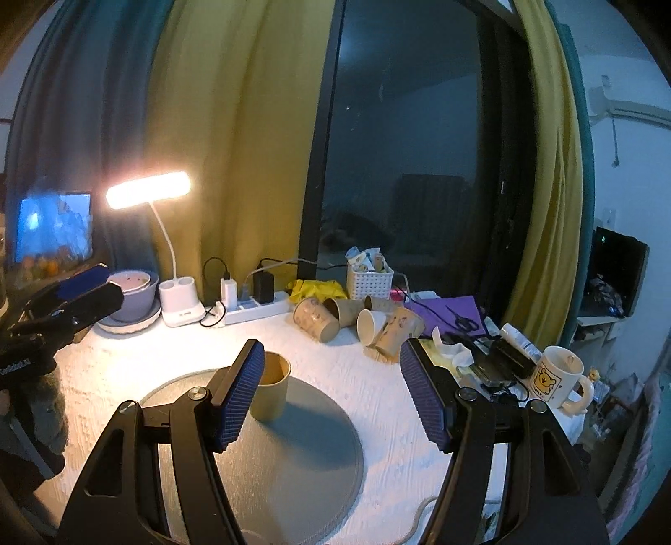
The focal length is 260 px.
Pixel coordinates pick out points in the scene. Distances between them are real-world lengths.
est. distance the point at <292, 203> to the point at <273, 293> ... 21.4 cm.
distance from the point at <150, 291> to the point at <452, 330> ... 66.2 cm.
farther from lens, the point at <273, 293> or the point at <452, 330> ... The point at <273, 293>.
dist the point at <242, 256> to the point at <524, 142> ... 116.0 cm.
